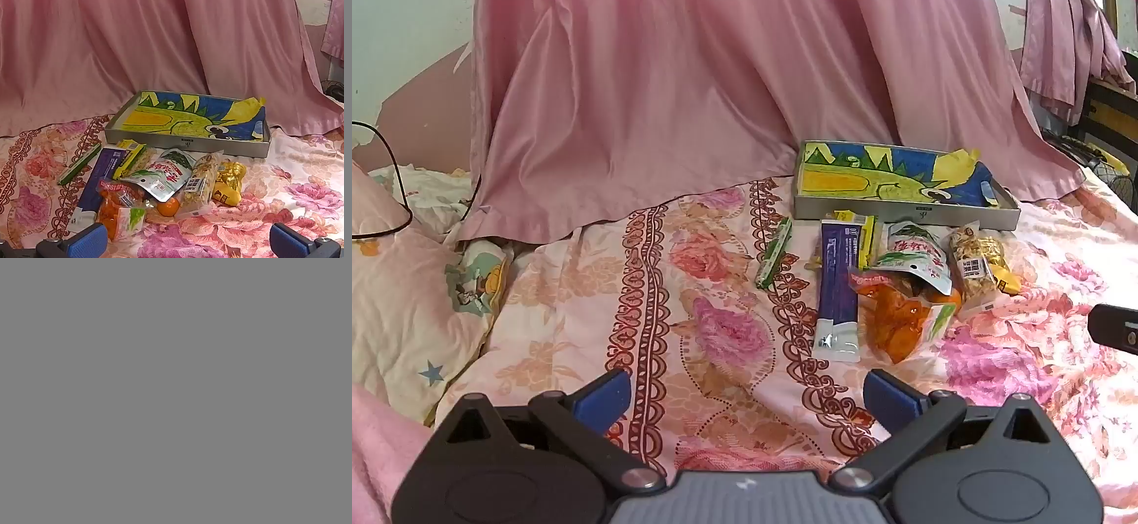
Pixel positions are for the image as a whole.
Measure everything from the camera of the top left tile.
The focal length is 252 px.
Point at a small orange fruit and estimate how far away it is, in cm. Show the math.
Pixel: (169, 207)
Edge pixels: (158, 212), (180, 204)
Size in the image = √((180 - 158)² + (212 - 204)²) = 23 px
Real size ≈ 3.5 cm
Distance = focal length · real size / size in the image = 252 · 3.5 / 23 = 38.3 cm
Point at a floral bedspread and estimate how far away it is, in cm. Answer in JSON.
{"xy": [337, 202], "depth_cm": 40.3}
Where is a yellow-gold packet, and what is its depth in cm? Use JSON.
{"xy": [229, 183], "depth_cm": 42.6}
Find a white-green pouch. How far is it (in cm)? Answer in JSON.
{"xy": [164, 178], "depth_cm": 40.5}
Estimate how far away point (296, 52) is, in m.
0.64
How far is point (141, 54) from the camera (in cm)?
67.2
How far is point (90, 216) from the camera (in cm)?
35.6
